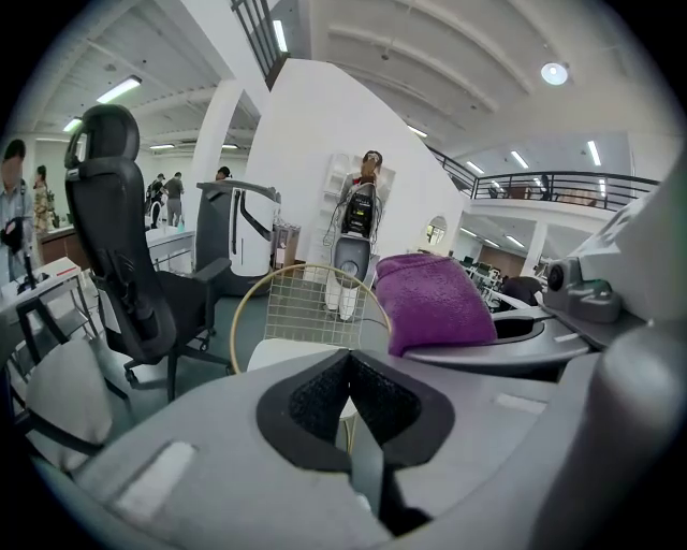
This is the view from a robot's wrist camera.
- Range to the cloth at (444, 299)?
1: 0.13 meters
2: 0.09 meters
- 2
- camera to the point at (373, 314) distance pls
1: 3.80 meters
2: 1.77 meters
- 2
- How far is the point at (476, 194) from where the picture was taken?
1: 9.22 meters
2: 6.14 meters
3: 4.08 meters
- 3
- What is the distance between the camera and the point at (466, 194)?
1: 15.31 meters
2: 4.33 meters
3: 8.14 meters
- 2
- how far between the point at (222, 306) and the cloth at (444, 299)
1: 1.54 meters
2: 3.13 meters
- 1
